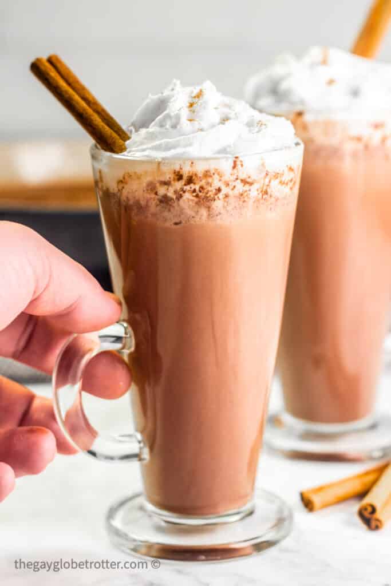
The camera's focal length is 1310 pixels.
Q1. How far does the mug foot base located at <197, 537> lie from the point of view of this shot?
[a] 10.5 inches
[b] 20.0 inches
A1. b

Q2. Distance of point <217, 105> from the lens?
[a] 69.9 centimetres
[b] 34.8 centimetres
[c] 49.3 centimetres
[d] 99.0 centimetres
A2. c

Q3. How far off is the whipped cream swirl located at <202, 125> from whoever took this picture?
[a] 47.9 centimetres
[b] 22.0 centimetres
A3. a

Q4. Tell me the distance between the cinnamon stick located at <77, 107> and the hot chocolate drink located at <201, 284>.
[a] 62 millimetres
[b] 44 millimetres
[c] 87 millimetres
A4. c

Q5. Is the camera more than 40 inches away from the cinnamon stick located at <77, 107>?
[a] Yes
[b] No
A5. b

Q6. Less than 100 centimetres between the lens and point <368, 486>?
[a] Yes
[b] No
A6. a

